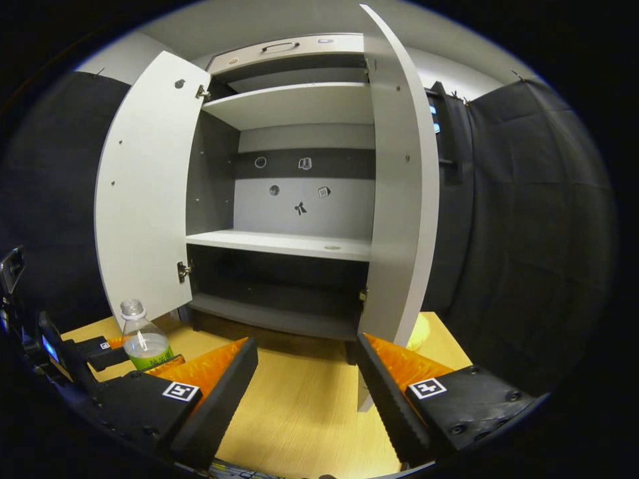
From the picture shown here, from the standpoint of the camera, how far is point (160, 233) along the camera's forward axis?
15.49 inches

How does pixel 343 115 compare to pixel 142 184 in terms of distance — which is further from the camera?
pixel 343 115

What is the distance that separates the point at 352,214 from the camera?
646mm

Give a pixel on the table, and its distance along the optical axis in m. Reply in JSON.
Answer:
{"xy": [301, 406], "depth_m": 0.313}

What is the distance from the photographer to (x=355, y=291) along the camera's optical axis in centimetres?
68.4

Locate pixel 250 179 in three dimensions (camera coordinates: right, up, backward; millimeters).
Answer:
(-237, 241, -688)

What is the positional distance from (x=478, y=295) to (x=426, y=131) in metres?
1.13

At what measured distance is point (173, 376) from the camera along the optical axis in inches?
2.68

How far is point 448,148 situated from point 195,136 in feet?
3.89

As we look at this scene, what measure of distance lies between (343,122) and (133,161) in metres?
0.62

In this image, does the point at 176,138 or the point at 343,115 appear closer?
the point at 176,138

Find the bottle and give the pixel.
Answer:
(141, 342)

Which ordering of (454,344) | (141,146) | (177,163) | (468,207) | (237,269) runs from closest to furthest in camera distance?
(141,146) < (177,163) < (454,344) < (237,269) < (468,207)

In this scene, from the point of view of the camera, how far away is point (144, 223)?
343mm

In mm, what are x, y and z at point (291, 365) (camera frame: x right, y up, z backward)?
(-65, -363, -449)

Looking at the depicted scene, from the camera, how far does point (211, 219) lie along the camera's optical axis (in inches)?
23.24

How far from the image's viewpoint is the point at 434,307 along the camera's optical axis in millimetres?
1050

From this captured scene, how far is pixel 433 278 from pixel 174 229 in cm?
118.2

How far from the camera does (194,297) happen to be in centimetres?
53.6
